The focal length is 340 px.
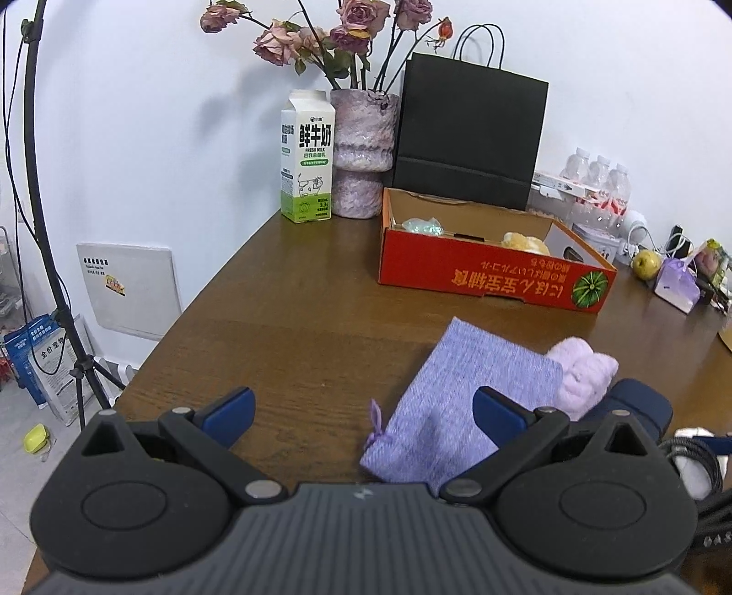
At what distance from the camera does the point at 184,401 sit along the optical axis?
0.226 metres

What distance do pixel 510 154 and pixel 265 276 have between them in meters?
0.460

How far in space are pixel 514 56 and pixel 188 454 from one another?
2.580ft

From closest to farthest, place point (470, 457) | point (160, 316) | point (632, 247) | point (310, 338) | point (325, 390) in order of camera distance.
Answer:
point (470, 457)
point (325, 390)
point (310, 338)
point (632, 247)
point (160, 316)

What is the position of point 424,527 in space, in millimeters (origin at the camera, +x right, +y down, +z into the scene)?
(10, 38, 49)

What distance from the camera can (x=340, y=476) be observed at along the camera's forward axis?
0.192m

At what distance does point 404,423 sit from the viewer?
0.189m

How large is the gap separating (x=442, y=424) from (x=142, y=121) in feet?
2.972

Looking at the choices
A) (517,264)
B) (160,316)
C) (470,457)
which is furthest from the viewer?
(160,316)

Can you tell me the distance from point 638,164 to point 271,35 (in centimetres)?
83.2

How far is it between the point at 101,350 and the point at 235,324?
118.0cm

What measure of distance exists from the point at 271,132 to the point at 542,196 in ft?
1.861

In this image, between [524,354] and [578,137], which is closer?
[524,354]

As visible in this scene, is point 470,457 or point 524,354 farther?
point 524,354

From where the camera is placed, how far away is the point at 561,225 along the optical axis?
524 mm

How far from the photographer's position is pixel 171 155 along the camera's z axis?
2.204 ft

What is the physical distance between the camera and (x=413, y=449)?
17.9cm

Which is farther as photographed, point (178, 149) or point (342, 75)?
point (178, 149)

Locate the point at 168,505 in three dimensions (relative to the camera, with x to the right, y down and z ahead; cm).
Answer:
(-3.6, 3.7, 4.8)

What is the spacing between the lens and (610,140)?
1.846 ft

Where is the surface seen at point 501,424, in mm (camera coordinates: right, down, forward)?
(49, 42, 110)

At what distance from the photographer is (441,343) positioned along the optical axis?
23.9 cm

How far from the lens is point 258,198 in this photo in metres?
0.722
